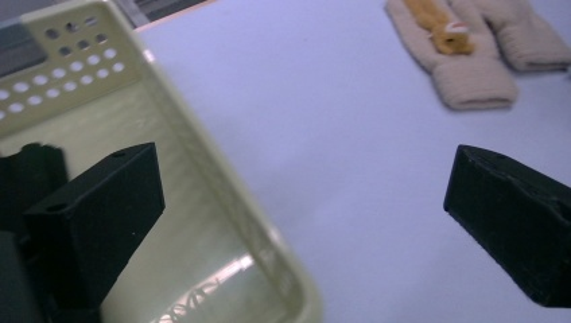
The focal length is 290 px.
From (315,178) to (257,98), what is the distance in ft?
0.338

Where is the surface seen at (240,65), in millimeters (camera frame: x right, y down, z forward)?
(-49, -105, 316)

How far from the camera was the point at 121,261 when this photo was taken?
0.067m

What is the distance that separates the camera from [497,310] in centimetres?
19.9

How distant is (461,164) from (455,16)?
1.181 feet

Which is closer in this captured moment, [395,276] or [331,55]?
[395,276]

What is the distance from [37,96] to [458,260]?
0.371m

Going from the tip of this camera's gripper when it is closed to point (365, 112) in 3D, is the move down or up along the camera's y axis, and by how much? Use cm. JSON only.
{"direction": "up", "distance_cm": 4.4}

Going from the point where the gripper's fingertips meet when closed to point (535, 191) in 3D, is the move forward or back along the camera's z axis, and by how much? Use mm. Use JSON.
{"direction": "back", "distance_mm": 50}

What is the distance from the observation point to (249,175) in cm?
24.7

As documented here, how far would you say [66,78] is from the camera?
10.05 inches

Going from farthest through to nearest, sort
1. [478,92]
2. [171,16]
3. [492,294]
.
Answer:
[171,16]
[478,92]
[492,294]

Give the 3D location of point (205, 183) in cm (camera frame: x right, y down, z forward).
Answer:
(-6.5, 1.8, 23.7)

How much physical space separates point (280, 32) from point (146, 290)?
298 mm

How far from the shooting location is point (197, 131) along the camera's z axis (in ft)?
0.556

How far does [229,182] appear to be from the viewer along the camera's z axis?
16.1 centimetres

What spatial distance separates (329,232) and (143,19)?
33.7 cm

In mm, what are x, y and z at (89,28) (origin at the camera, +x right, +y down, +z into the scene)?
(-160, -109, 237)

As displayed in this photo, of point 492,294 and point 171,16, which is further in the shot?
point 171,16

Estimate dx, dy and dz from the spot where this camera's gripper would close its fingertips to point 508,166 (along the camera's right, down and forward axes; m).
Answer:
(0.048, 0.006, -0.040)

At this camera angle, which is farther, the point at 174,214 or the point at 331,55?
the point at 331,55

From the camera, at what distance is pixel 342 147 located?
265mm

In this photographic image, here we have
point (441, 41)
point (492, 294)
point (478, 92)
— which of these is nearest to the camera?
point (492, 294)

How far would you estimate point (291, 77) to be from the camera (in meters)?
0.309

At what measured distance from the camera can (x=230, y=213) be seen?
213mm

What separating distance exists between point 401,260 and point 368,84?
0.591ft

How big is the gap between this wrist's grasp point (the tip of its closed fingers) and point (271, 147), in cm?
15.5
